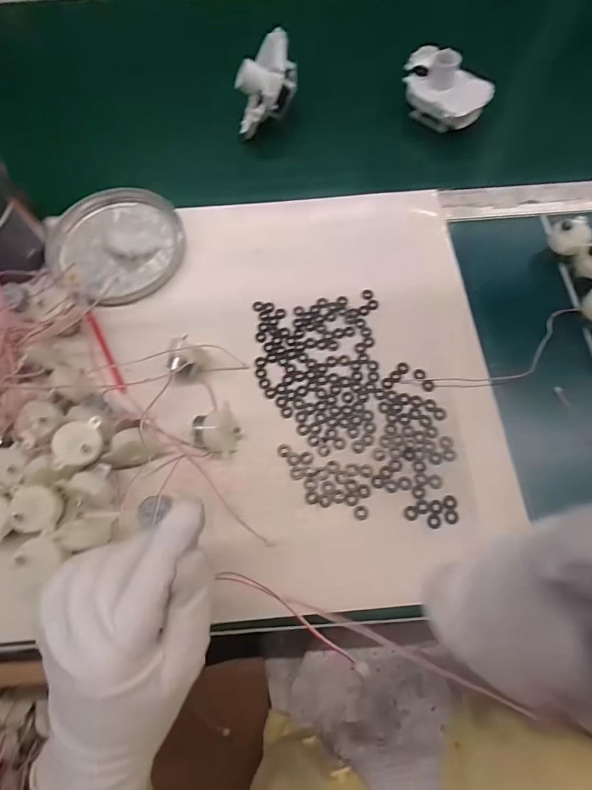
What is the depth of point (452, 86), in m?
0.41
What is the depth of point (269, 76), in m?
0.41
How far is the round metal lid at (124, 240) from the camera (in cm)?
40.4
